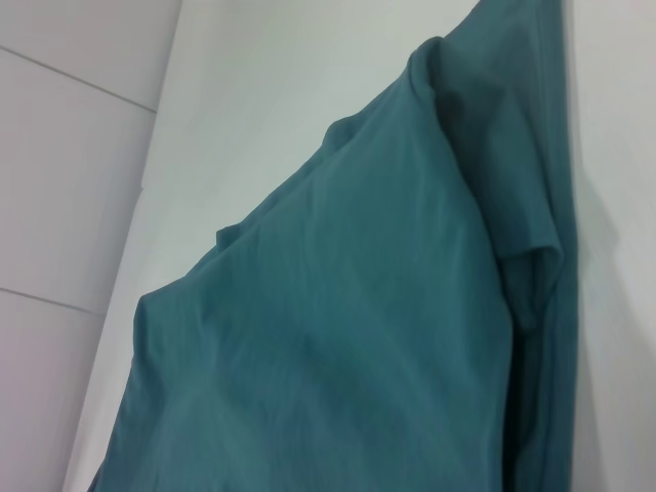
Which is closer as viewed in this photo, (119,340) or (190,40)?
(119,340)

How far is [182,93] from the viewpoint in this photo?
100.1cm

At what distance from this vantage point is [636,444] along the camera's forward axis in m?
0.185

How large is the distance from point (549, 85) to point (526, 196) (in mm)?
50

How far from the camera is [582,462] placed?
0.650ft

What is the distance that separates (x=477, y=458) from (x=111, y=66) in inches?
44.53

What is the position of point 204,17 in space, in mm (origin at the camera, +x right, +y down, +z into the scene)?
(-214, -385, 1038)

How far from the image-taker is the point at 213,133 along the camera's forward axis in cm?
74.4

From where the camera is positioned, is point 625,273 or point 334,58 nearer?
point 625,273

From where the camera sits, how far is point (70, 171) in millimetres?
1072

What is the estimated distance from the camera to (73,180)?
107.2 cm

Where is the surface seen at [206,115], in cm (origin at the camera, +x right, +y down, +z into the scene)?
(-16.4, -17.4, 80.6)

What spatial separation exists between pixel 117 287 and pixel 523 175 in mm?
851

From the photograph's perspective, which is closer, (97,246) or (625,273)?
(625,273)

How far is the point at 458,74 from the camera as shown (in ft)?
1.015

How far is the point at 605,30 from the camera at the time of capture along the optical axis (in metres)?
0.245

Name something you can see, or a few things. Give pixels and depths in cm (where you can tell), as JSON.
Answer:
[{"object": "blue shirt", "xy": [360, 339]}, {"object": "tiled floor", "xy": [60, 204], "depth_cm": 104.8}]

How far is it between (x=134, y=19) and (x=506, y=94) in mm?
1117
